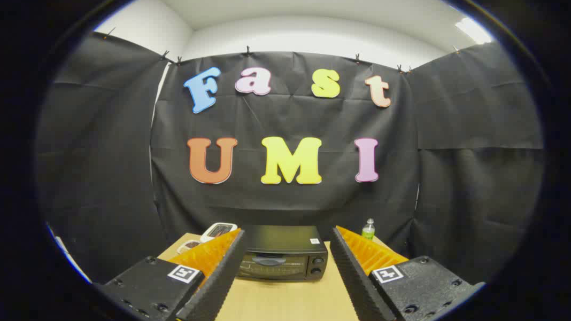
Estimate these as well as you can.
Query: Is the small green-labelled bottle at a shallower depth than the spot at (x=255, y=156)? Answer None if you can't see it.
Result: yes
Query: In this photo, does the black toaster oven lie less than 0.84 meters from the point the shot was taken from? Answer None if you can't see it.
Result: yes
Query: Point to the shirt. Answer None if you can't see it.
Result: None
